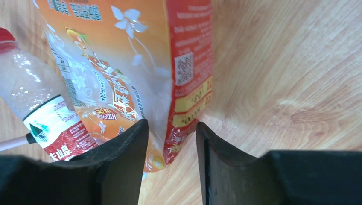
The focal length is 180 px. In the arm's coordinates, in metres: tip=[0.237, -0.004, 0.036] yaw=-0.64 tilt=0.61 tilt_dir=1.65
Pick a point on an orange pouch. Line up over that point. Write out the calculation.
Orange pouch: pixel (119, 64)
Going straight down, the gripper lands at: (171, 123)
Error right in the image: about -0.019 m
Error up in the image: about 0.053 m
Image right, in the arm's axes = (cos(yaw), sin(yaw)) = (cos(-0.64), sin(-0.64)) = (0.802, -0.597)
Image up, in the arm's axes = (-sin(yaw), cos(yaw)) = (0.597, 0.802)
Move = error right * image right + error up * image up = -0.019 * (0.802, -0.597) + 0.053 * (0.597, 0.802) = (0.016, 0.054) m
Goal = tip + move = (0.237, -0.004) + (0.016, 0.054) = (0.253, 0.050) m
Length of the move = sqrt(0.016^2 + 0.054^2) = 0.056 m
Lined up already (within 0.02 m)? 0.056 >= 0.02, so no
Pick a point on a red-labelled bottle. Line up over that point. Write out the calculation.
Red-labelled bottle: pixel (43, 115)
Going straight down, the gripper lands at: (171, 123)
Error right in the image: about -0.147 m
Error up in the image: about -0.017 m (measured parallel to the ground, though from here the point appears above the landing spot)
Image right, in the arm's axes = (cos(yaw), sin(yaw)) = (cos(-0.64), sin(-0.64)) = (0.802, -0.597)
Image up, in the arm's axes = (-sin(yaw), cos(yaw)) = (0.597, 0.802)
Move = error right * image right + error up * image up = -0.147 * (0.802, -0.597) + (-0.017) * (0.597, 0.802) = (-0.128, 0.074) m
Goal = tip + move = (0.237, -0.004) + (-0.128, 0.074) = (0.109, 0.070) m
Length of the move = sqrt((-0.128)^2 + 0.074^2) = 0.148 m
Lined up already (within 0.02 m)? 0.148 >= 0.02, so no
